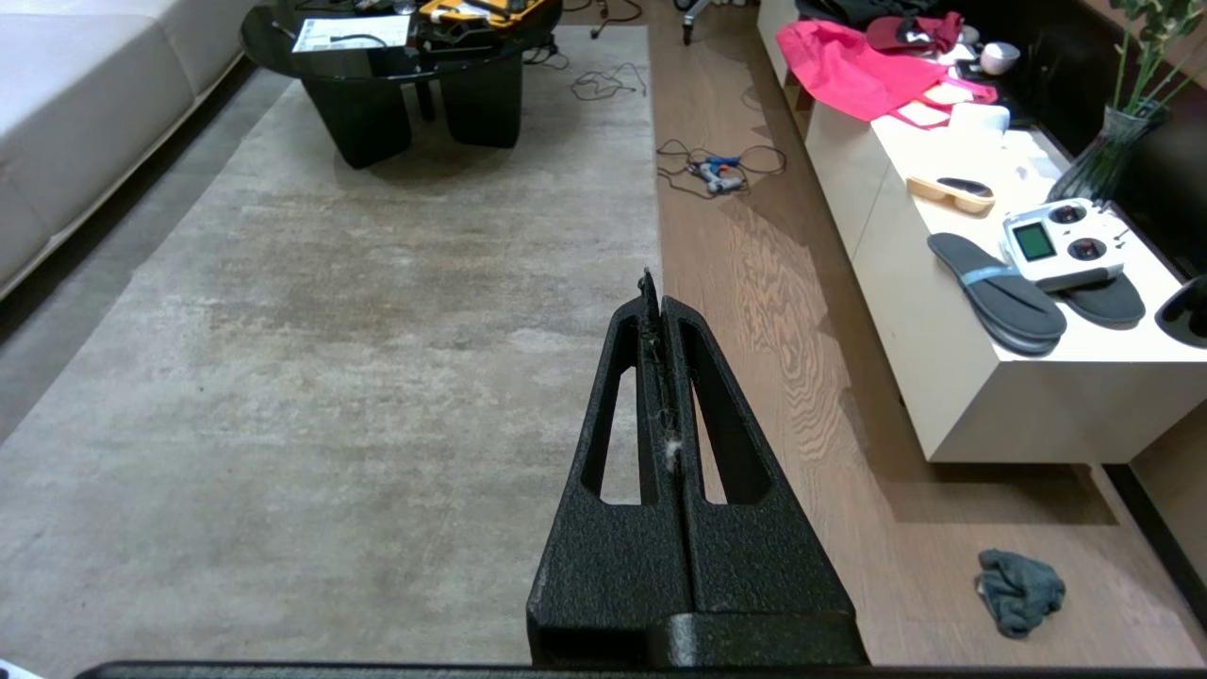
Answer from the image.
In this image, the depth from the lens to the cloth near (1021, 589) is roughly 101.4 centimeters.
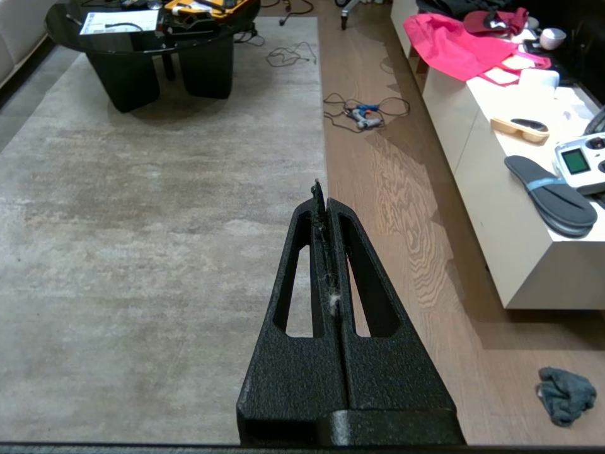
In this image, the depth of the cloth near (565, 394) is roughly 101.7 centimeters.
